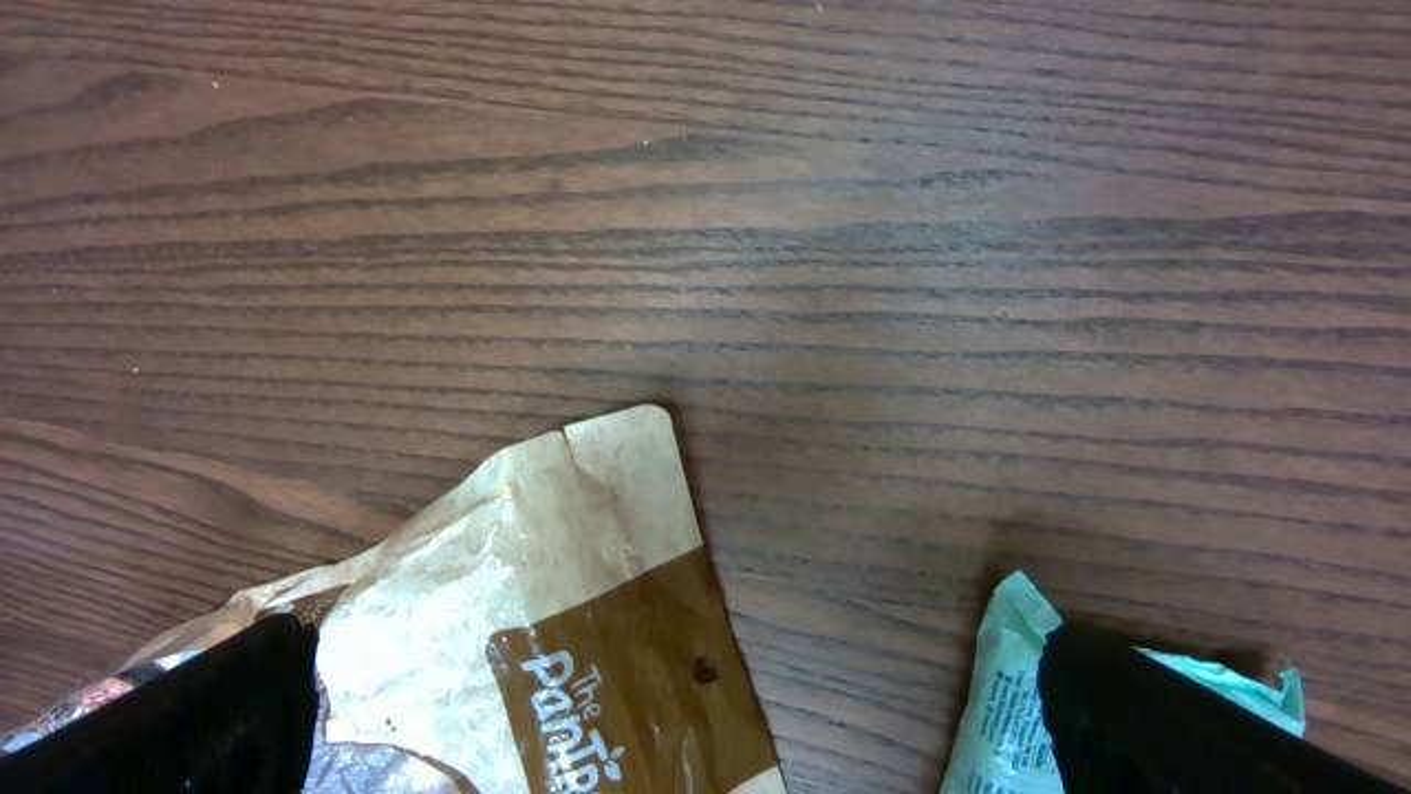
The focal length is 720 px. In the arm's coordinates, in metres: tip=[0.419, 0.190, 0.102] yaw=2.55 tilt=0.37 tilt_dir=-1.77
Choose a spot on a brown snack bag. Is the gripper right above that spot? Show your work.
Brown snack bag: at (532, 669)
Spot straight below the gripper: (756, 484)
Gap right in the picture ~ -0.054 m
Gap up in the picture ~ -0.043 m
Picture right, in the arm's axes = (cos(yaw), sin(yaw)) = (cos(2.55), sin(2.55)) = (-0.830, 0.558)
Picture up, in the arm's axes = (-sin(yaw), cos(yaw)) = (-0.558, -0.830)
Move = gap right * picture right + gap up * picture up = -0.054 * (-0.830, 0.558) + (-0.043) * (-0.558, -0.830) = (0.069, 0.006) m
New position = tip + move = (0.419, 0.190) + (0.069, 0.006) = (0.488, 0.196) m
Length of the move = sqrt(0.069**2 + 0.006**2) = 0.069 m
Lined up (within 0.02 m)? 0.069 >= 0.02, so no
